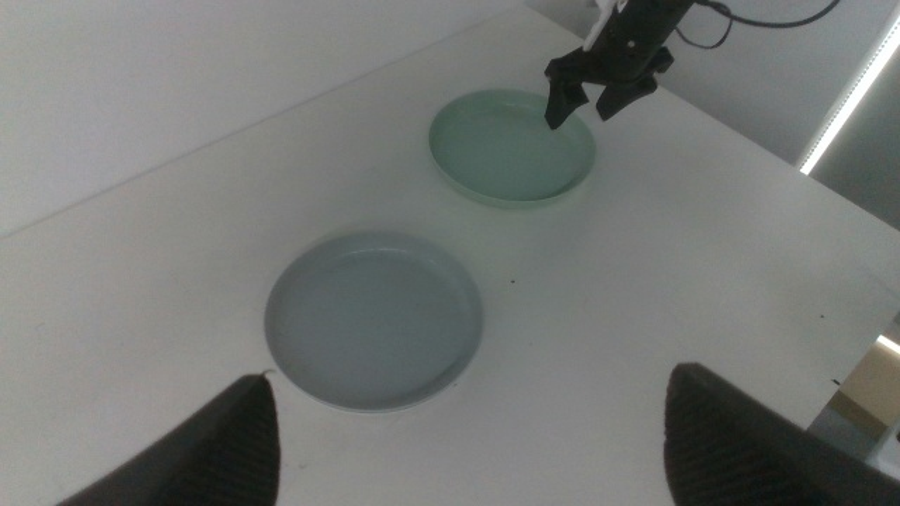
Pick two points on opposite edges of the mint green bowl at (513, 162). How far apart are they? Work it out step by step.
Real size: about 18.0 cm
Opposite edges: (431, 148), (595, 148)
Apparent size = 595 - 431 = 164 px
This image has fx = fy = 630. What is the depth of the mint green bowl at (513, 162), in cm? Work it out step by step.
Distance = focal length * real size / apparent size = 630 * 18.0 / 164 = 69.1 cm
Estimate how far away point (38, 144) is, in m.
0.57
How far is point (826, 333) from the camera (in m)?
0.58
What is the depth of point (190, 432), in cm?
9.3
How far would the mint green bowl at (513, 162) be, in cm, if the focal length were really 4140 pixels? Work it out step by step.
Distance = focal length * real size / apparent size = 4140 * 18.0 / 164 = 454.4 cm
